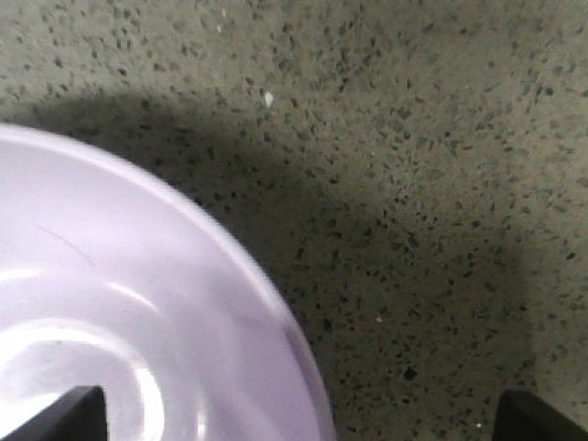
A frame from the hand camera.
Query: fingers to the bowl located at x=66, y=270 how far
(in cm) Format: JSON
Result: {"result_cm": 7.0}
